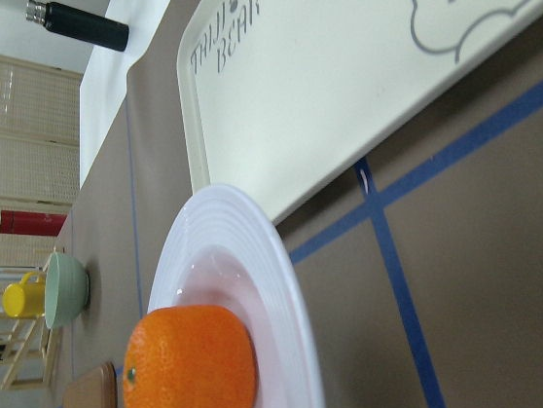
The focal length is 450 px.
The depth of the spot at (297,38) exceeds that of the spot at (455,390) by 5 inches.
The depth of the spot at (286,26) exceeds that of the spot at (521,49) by 6 inches.
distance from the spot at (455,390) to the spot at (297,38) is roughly 10 inches
